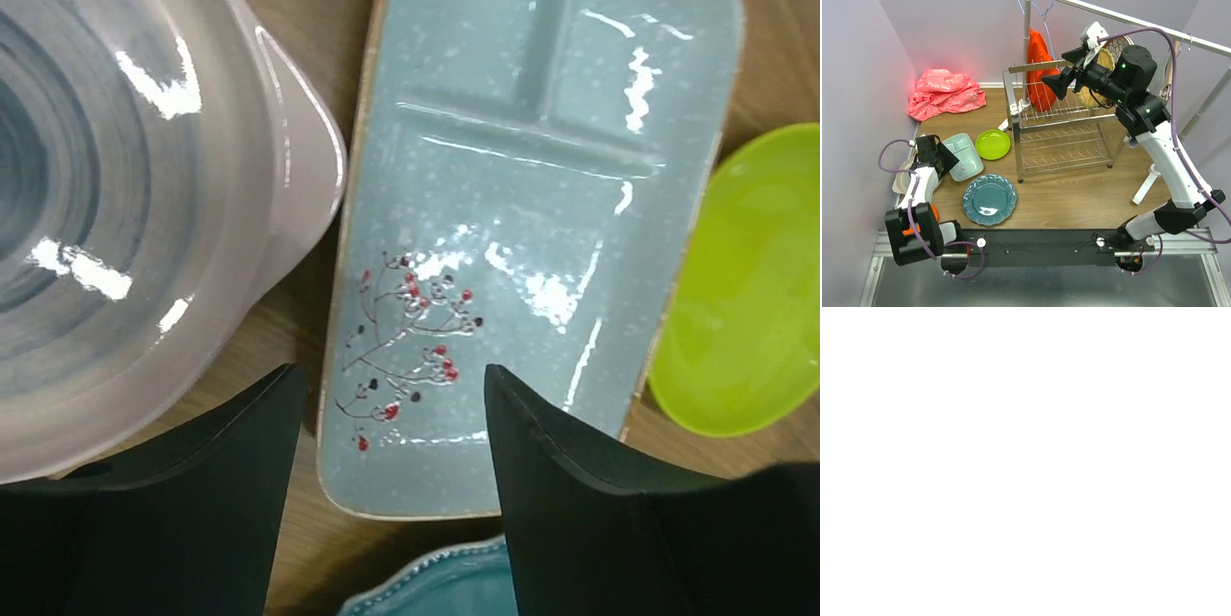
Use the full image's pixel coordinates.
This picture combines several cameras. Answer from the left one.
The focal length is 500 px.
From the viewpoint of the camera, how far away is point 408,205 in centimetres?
16.6

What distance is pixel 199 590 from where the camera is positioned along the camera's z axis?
79mm

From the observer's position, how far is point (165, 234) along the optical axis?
14.4 cm

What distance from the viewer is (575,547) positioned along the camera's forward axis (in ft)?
0.227

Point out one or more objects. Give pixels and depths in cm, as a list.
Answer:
- teal scalloped plate [436, 584]: 22.2 cm
- lime green plate [743, 308]: 24.9 cm
- grey-swirl plate [103, 218]: 14.0 cm
- mint rectangular tray [513, 218]: 18.5 cm

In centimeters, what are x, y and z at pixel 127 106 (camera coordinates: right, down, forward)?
(-7.6, -5.6, 13.3)

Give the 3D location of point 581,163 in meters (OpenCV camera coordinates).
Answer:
(0.063, -0.056, 0.187)

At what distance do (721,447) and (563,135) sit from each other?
21.3 centimetres

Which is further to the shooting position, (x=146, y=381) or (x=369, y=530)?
(x=369, y=530)

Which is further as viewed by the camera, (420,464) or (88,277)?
(420,464)

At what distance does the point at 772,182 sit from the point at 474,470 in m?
0.187

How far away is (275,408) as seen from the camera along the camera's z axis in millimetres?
121

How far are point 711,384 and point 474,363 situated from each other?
13.8 cm

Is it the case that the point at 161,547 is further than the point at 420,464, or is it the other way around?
the point at 420,464

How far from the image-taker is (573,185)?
7.43 inches

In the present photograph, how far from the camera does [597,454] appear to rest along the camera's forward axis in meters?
0.082

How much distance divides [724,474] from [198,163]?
12.44 inches

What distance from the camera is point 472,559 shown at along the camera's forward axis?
0.213 m
